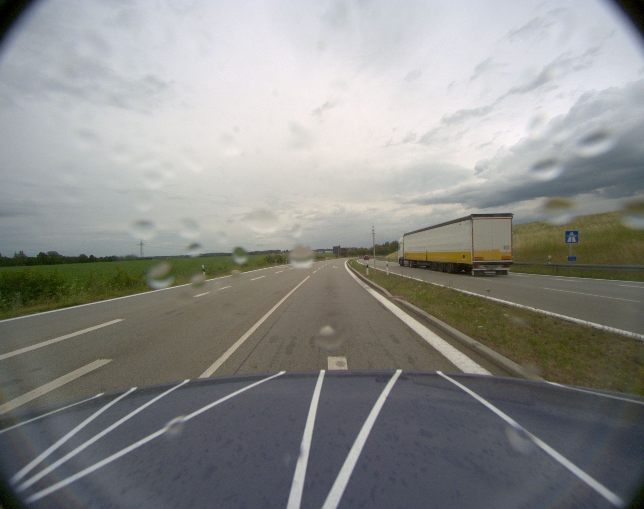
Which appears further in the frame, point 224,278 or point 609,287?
point 224,278

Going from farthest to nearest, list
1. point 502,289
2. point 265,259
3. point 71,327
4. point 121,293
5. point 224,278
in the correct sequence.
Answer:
point 265,259, point 224,278, point 121,293, point 502,289, point 71,327

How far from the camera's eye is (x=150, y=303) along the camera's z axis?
27.9 ft

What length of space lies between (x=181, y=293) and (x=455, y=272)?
17472 millimetres

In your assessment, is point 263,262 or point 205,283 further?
point 263,262

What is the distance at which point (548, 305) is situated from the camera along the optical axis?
6.67 m

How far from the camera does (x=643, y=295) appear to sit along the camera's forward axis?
799 centimetres

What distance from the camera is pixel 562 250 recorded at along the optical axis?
70.5 feet

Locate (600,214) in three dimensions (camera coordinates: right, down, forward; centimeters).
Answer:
(4528, -696, 3688)

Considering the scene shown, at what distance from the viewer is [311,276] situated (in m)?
17.3

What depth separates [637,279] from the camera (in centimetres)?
1170

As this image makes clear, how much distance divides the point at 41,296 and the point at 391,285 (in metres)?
15.9

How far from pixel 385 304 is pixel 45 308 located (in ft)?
39.9

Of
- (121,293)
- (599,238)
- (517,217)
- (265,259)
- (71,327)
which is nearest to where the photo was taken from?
(71,327)

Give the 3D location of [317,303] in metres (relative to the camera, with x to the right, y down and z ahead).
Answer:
(-0.20, 1.59, 7.84)

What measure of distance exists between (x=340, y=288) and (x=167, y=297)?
7.57 metres

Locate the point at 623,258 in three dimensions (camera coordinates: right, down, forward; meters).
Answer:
(20.84, 0.10, 15.71)

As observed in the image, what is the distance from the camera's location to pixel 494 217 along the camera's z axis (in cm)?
1347

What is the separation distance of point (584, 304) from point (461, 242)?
30.6 ft

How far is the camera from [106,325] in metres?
5.71

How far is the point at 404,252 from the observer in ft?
91.8

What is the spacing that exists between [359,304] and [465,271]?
12090 mm

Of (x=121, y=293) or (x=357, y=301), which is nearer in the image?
(x=357, y=301)
